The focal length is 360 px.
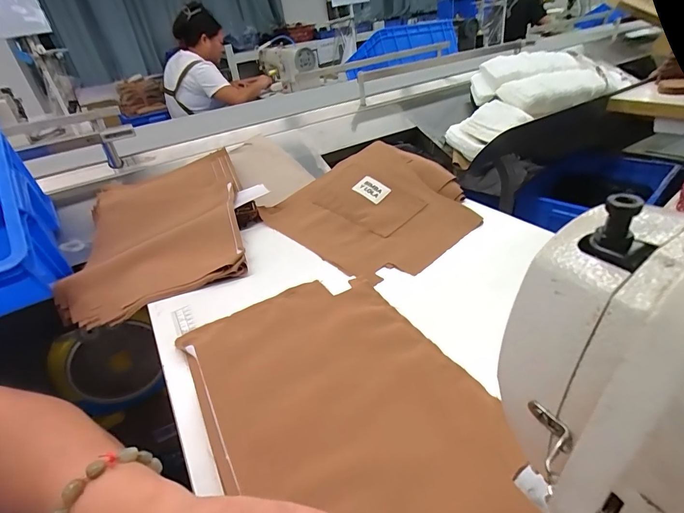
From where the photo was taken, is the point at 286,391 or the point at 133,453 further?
the point at 286,391

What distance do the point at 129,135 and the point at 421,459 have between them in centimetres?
86.7

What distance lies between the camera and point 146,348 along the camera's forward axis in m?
0.75

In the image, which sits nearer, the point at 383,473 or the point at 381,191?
the point at 383,473

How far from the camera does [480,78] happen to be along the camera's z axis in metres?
1.11

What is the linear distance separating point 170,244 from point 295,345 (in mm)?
334

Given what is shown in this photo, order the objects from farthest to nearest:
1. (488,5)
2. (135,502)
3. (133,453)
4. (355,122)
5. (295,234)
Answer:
(488,5), (355,122), (295,234), (133,453), (135,502)

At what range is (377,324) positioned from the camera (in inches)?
16.18

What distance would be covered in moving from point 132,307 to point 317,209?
322mm

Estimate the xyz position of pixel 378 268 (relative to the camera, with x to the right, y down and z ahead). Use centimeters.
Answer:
(5.1, 1.7, 50.4)

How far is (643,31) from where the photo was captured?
160.4cm

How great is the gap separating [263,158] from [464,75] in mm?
867

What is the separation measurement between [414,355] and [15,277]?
1.766 ft

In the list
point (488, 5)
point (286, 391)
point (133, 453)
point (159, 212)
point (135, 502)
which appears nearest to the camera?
point (135, 502)

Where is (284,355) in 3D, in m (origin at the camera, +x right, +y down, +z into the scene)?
(-0.061, 0.105, 0.382)

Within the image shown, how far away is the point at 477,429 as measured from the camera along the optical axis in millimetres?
295

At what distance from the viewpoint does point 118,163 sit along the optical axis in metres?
0.84

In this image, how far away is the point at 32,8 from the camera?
1.18 metres

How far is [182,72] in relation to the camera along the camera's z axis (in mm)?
1684

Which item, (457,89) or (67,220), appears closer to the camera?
(67,220)

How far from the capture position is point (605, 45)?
162.2 centimetres

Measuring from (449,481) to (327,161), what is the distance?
2.758ft

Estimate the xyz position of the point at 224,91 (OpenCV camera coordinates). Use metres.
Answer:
(-0.578, -0.811, 1.775)
